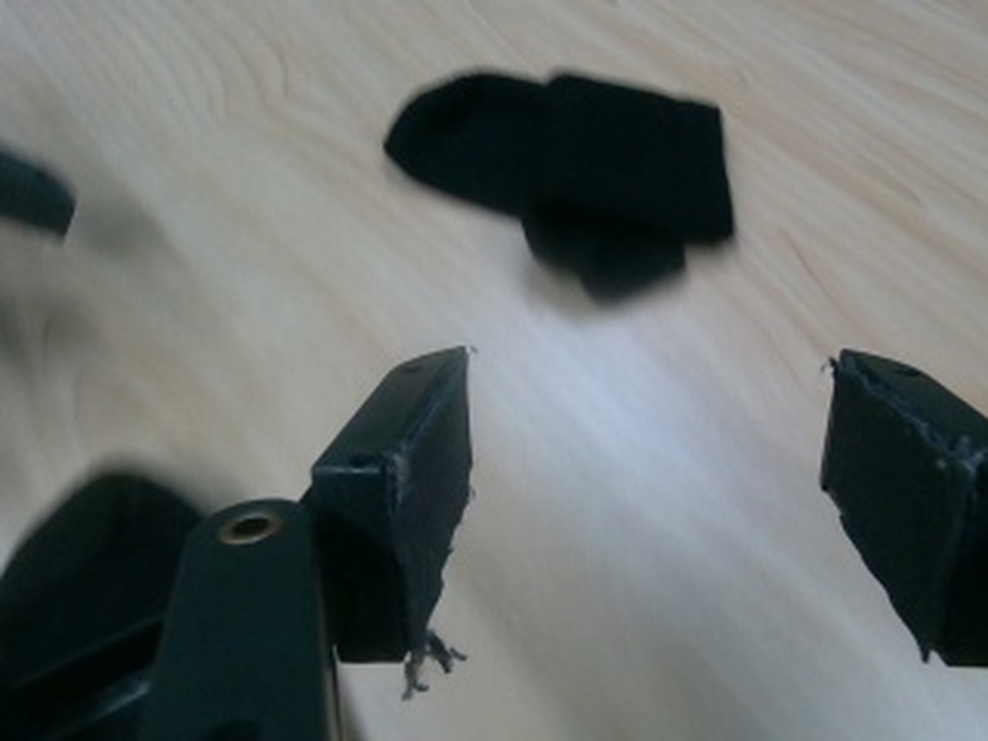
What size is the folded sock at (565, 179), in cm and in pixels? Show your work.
Real span ≈ 13.9 cm
Edge pixels: (388, 140), (731, 216)
Span in the image = √((731 − 388)² + (216 − 140)²) = 351 px
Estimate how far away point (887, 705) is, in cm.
17.7
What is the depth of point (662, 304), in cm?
24.0
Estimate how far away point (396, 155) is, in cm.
26.8
